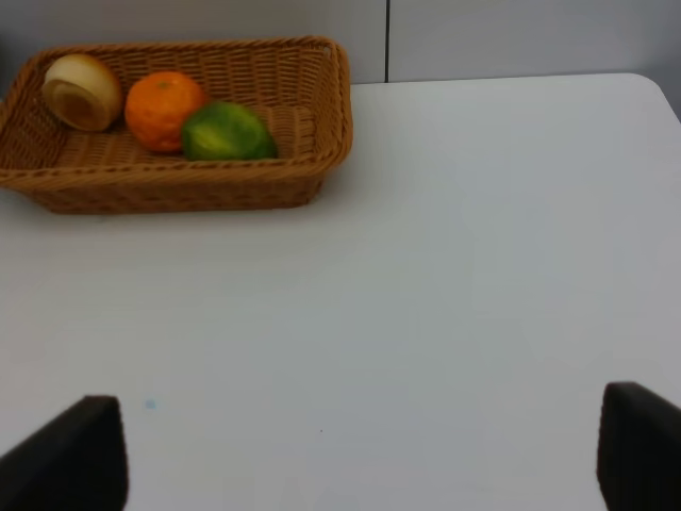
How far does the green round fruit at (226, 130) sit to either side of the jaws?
It comes to 92 millimetres left.

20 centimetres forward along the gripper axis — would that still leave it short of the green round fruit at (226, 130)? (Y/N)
Y

